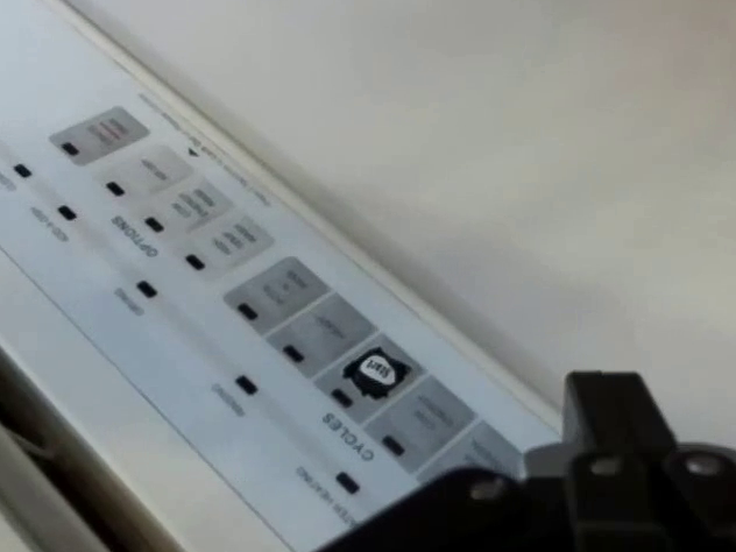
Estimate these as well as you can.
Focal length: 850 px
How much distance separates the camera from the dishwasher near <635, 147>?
Approx. 34.2 cm
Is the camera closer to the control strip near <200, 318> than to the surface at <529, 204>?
Yes
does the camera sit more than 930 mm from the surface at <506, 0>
No
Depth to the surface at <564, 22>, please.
Approx. 41.5 cm
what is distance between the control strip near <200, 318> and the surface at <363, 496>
Approx. 6.6 cm
